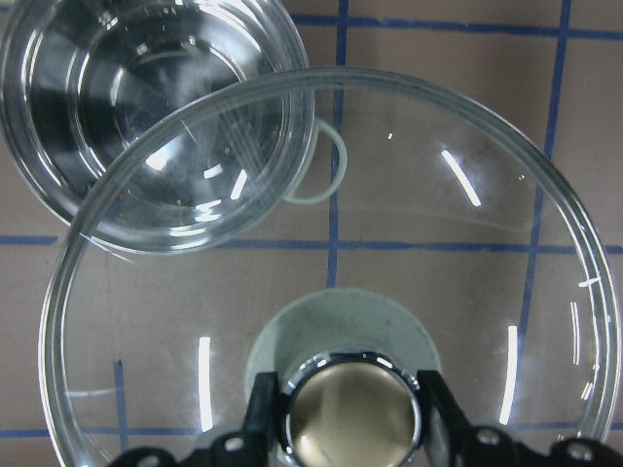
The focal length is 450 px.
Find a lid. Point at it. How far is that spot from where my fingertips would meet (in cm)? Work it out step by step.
Where the fingertips would meet: at (346, 396), depth: about 16.0 cm
Lid: at (451, 221), depth: about 50.8 cm
Ahead = object depth - fingertip depth = 50.8 - 16.0 = 34.8 cm
Right of the fingertips: about 14.3 cm
Down from the fingertips: about -7.1 cm
Distance = sqrt(ahead^2 + right^2 + down^2) = sqrt(34.8^2 + 14.3^2 + (-7.1)^2) = 38.3 cm
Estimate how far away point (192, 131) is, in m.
0.19
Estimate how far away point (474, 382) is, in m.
0.55
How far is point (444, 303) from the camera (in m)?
0.53
